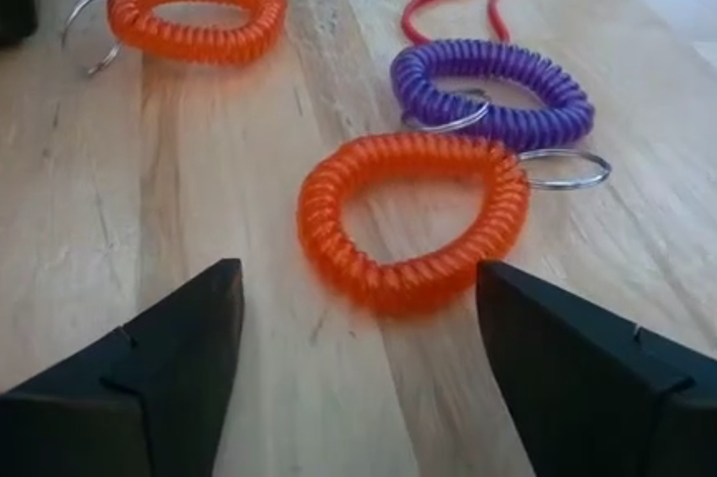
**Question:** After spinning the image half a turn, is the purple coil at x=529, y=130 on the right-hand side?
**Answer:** No

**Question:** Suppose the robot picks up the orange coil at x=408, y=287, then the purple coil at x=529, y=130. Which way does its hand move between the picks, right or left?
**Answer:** Right

